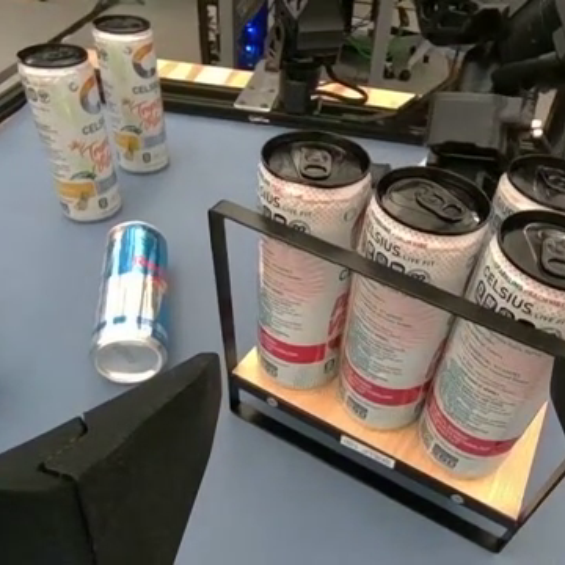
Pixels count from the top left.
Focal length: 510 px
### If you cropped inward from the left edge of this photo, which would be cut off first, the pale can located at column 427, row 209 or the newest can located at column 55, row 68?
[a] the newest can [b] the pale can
a

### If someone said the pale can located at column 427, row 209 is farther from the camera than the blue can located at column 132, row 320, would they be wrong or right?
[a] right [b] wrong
b

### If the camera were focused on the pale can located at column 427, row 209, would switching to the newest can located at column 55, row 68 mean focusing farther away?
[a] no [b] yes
b

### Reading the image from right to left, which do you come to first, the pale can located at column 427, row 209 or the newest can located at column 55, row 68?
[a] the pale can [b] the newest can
a

